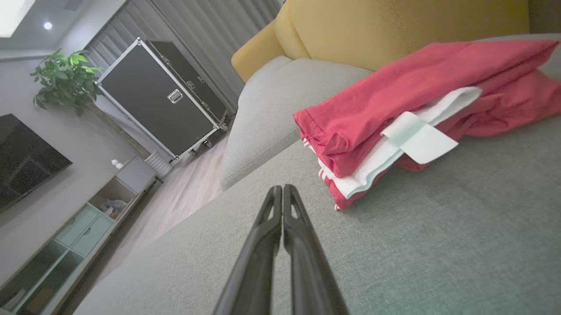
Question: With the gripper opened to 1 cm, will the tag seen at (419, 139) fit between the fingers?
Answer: nope

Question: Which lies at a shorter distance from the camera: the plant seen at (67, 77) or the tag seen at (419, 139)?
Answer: the tag

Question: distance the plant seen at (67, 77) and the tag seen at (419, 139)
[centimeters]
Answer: 346.9 cm

